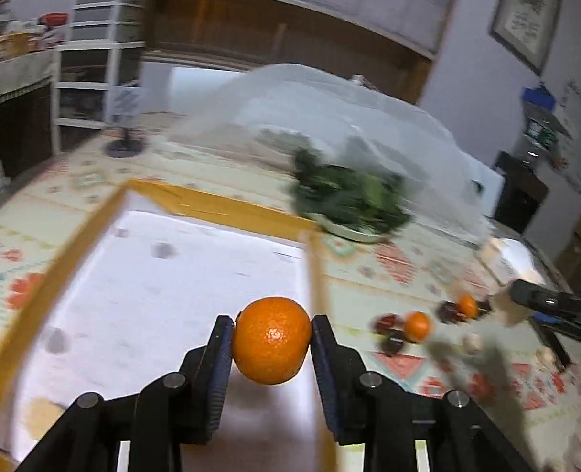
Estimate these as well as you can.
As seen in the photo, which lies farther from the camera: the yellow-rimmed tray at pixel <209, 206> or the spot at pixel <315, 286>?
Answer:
the yellow-rimmed tray at pixel <209, 206>
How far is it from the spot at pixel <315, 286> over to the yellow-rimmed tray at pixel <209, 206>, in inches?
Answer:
5.9 inches
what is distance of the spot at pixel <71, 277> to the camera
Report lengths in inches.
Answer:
8.2 inches
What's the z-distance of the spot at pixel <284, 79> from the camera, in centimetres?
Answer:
51.6 centimetres
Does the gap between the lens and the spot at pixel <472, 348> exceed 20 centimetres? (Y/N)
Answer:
Y
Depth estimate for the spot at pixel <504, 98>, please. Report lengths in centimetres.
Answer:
125.3 centimetres
